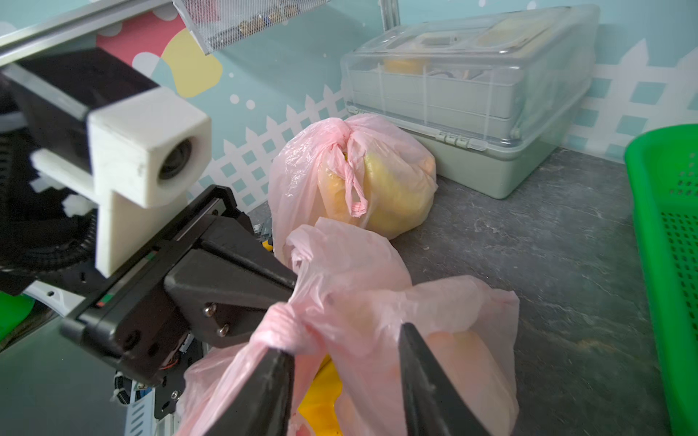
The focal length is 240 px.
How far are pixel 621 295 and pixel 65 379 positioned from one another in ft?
2.796

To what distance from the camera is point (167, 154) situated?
0.087 m

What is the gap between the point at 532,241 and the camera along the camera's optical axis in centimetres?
36.2

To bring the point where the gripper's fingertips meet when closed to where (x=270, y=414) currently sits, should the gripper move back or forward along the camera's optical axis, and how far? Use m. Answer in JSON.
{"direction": "back", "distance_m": 0.025}

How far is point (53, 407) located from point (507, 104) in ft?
2.693

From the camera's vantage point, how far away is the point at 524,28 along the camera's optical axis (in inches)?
13.48

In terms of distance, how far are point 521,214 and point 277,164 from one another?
15.79 inches

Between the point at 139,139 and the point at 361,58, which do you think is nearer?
the point at 139,139

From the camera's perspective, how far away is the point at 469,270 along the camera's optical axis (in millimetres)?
360

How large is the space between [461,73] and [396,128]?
4.56 inches

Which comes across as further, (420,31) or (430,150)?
(420,31)

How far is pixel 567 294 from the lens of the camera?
30.4 cm

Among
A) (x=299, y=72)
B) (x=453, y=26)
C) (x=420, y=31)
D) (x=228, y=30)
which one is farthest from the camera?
(x=299, y=72)

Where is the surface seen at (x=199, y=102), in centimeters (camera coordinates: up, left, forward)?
(22.4, 31.9, 54.0)

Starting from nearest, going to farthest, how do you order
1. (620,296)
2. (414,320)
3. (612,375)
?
(414,320) < (612,375) < (620,296)

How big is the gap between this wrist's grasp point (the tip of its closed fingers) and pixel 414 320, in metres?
0.048

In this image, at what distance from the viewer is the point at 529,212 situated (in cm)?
39.6

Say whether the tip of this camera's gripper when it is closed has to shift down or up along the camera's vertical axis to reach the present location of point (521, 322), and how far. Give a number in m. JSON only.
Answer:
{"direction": "down", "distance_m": 0.076}

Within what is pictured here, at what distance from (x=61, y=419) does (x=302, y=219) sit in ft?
1.566

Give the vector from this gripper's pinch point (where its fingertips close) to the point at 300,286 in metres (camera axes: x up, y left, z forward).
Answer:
(0.018, 0.021, 0.019)

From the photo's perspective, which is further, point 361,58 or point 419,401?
point 361,58

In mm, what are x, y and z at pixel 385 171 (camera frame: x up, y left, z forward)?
(51, -57, 335)

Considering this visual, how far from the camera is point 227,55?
1.741 ft

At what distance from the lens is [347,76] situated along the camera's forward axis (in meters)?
0.573

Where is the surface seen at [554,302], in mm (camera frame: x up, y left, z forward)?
(-105, -262, 302)

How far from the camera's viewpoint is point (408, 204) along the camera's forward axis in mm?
371

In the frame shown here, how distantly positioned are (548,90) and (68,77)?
46.3 cm
